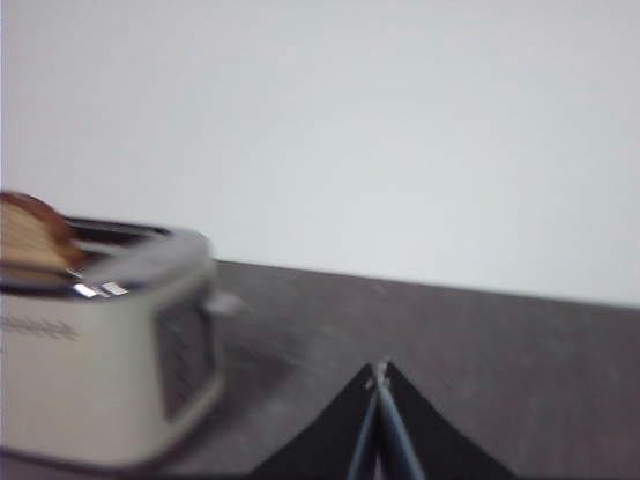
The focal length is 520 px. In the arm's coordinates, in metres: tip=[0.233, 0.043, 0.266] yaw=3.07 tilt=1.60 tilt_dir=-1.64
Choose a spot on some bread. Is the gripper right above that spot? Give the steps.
Bread: pixel (35, 237)
Where the gripper would land: below the picture
Gap right in the picture ≈ -0.263 m
Gap up in the picture ≈ 0.284 m
Picture right, in the arm's axes = (cos(yaw), sin(yaw)) = (cos(3.07), sin(3.07)) = (-0.997, 0.072)
Picture up, in the arm's axes = (-sin(yaw), cos(yaw)) = (-0.072, -0.997)
Move = gap right × picture right + gap up × picture up = -0.263 × (-0.997, 0.072) + 0.284 × (-0.072, -0.997) = (0.242, -0.302) m
New position = tip + move = (0.233, 0.043) + (0.242, -0.302) = (0.475, -0.259) m
Length of the move = √(0.242² + (-0.302)²) = 0.387 m
Lined up (within 0.02 m)? 0.387 ≥ 0.02, so no
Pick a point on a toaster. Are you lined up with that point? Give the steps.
Toaster: pixel (105, 348)
Where the gripper would land: below the picture
Gap right in the picture ≈ -0.190 m
Gap up in the picture ≈ 0.235 m
Picture right, in the arm's axes = (cos(yaw), sin(yaw)) = (cos(3.07), sin(3.07)) = (-0.997, 0.072)
Picture up, in the arm's axes = (-sin(yaw), cos(yaw)) = (-0.072, -0.997)
Move = gap right × picture right + gap up × picture up = -0.190 × (-0.997, 0.072) + 0.235 × (-0.072, -0.997) = (0.173, -0.248) m
New position = tip + move = (0.233, 0.043) + (0.173, -0.248) = (0.406, -0.205) m
Length of the move = √(0.173² + (-0.248)²) = 0.302 m
Lined up (within 0.02 m)? 0.302 ≥ 0.02, so no
